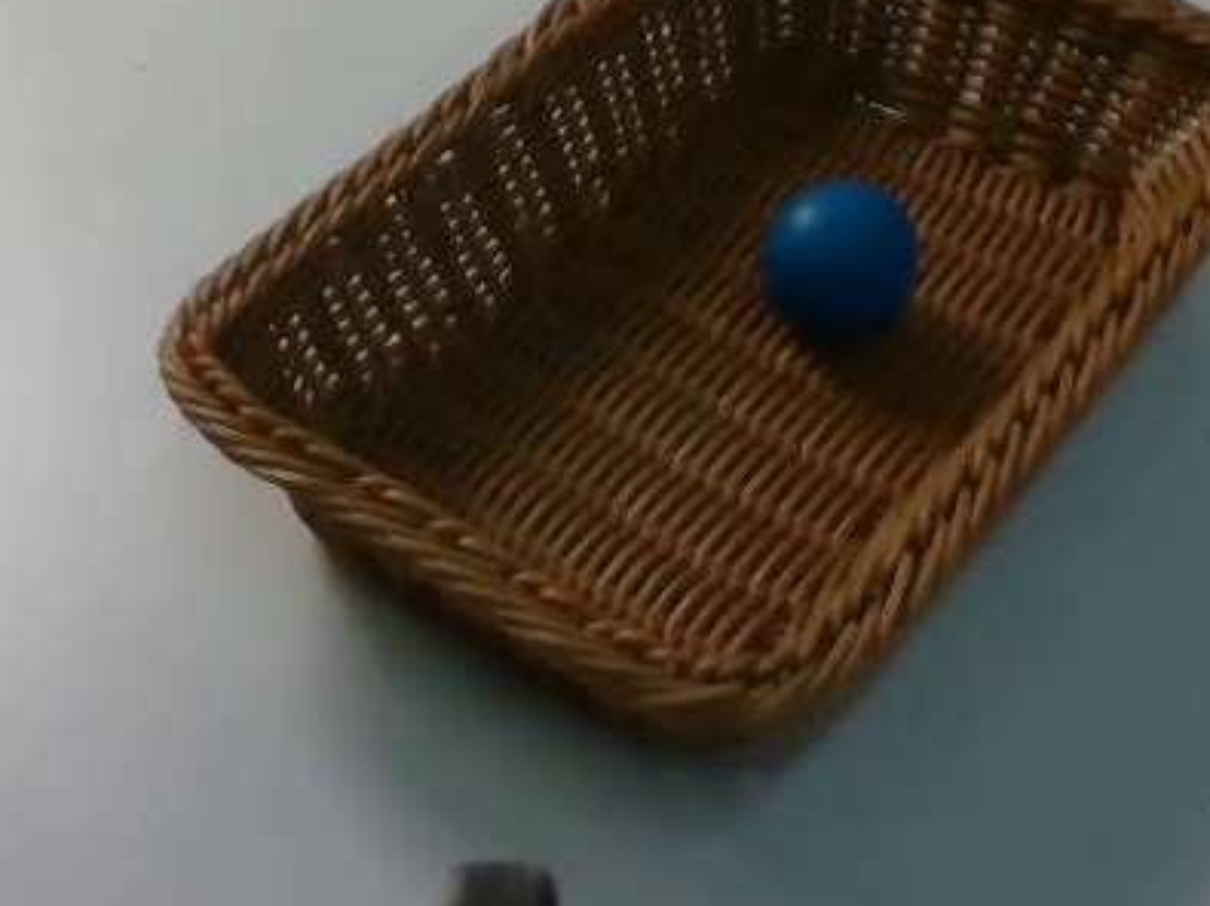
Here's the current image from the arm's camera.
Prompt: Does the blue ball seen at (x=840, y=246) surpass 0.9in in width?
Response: Yep.

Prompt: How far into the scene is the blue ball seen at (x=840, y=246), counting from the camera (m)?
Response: 0.512m.

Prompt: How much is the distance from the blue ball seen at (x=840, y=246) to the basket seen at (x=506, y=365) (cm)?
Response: 10.0cm.

